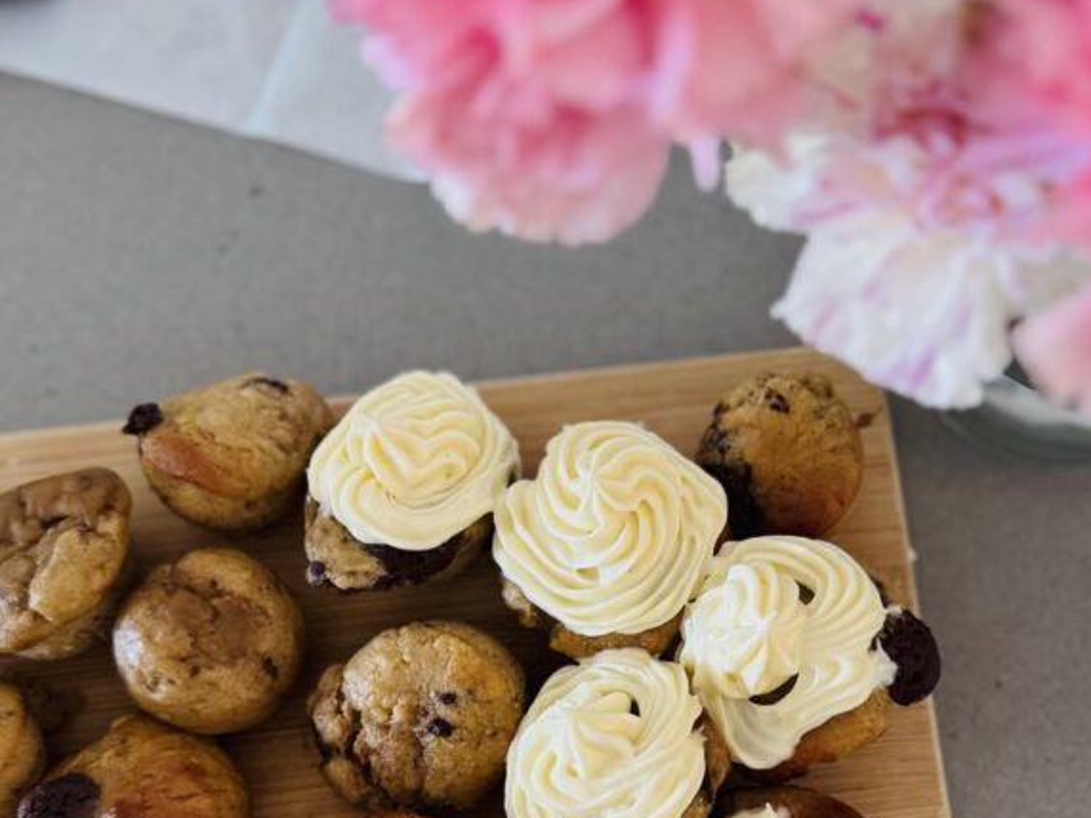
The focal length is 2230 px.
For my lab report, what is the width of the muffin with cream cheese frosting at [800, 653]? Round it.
4 cm
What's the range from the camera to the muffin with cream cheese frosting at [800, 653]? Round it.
39 cm
